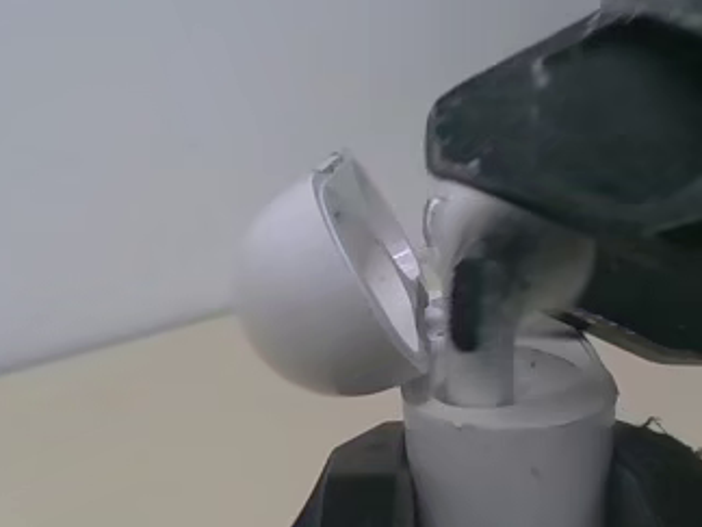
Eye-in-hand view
[request] Determine the physical width of the lid located at (x=328, y=285). (Unit: inches) Number only.
[reply] 0.7
[request] Find the distance between the lid located at (x=328, y=285) and the camera. (Unit: inches) Number only.
[reply] 2.8
